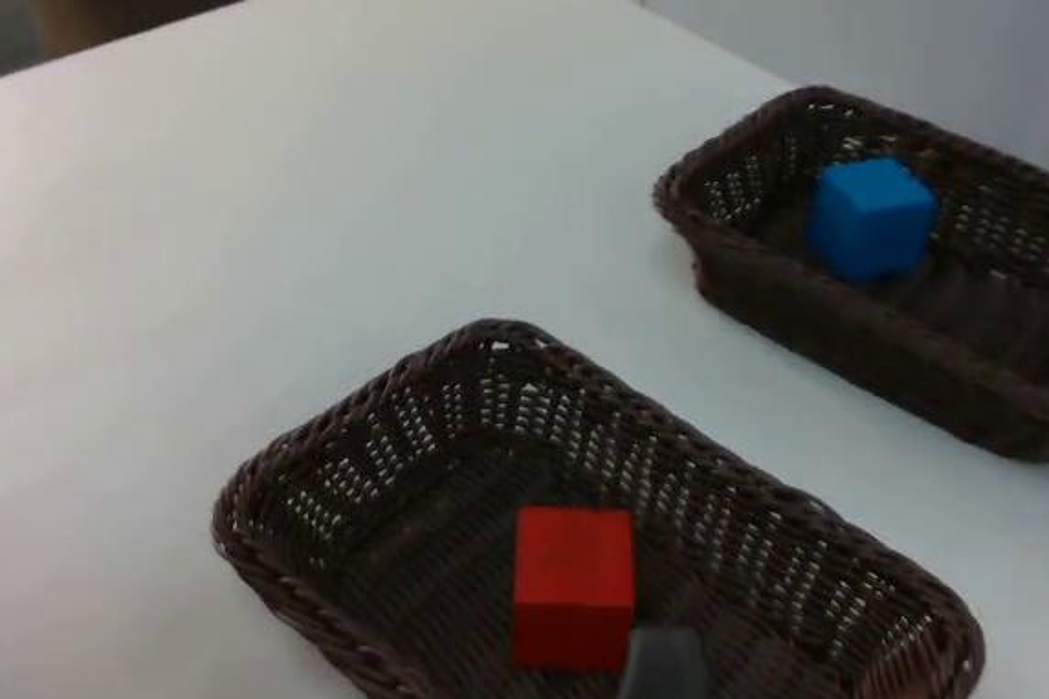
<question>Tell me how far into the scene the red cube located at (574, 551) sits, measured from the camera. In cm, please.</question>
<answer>About 46.9 centimeters.</answer>
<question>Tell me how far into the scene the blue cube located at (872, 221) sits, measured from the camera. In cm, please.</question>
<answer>About 64.5 centimeters.</answer>
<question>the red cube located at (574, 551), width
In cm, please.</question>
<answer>It's about 4.9 centimeters across.</answer>
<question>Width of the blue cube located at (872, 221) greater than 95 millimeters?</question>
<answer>no</answer>
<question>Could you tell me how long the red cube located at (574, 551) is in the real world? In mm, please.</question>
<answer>Maybe 69 millimeters.</answer>
